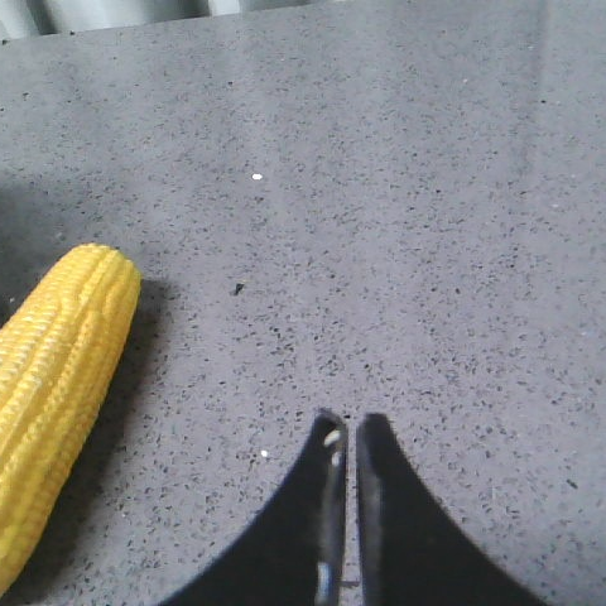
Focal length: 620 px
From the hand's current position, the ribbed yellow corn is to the left.
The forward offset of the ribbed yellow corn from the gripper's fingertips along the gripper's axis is 0.096 m.
